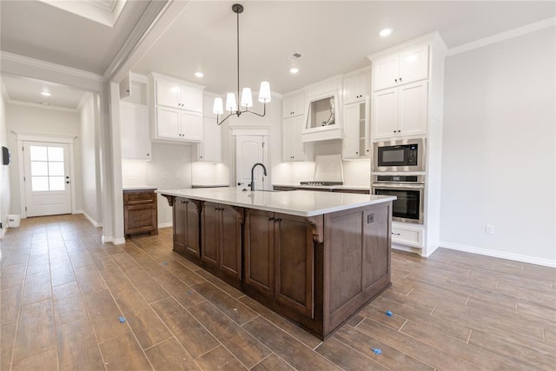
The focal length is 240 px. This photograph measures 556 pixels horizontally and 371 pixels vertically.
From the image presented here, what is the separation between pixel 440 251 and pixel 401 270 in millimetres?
1112

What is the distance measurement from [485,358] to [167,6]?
11.7 ft

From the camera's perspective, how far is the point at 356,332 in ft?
5.79

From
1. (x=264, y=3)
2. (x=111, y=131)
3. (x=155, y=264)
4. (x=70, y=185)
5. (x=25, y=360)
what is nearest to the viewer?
(x=25, y=360)

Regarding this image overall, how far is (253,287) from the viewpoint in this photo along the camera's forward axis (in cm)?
223

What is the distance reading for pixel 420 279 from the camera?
2.65 meters

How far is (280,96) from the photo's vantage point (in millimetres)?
5551

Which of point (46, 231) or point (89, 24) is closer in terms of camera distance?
point (89, 24)

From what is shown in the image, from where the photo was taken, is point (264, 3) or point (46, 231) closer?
point (264, 3)

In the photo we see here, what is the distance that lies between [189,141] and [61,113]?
4451mm

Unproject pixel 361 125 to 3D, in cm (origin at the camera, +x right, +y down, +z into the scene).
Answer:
(147, -105, 429)

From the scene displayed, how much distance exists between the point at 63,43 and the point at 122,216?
8.37ft

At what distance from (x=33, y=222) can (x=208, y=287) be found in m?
5.87

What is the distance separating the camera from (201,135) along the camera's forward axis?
5.11m

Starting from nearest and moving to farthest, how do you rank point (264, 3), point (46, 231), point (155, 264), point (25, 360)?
point (25, 360) → point (264, 3) → point (155, 264) → point (46, 231)

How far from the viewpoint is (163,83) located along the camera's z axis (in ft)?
14.8

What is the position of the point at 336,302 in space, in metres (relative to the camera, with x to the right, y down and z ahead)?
(0.43, 0.86, 1.80)

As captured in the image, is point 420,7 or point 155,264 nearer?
point 420,7

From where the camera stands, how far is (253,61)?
12.9 feet

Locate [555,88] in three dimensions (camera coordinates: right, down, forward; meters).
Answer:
(3.28, -1.15, 2.89)

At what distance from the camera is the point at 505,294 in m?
2.30

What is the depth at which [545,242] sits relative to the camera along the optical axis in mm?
3000

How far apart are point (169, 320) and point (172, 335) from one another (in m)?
0.21
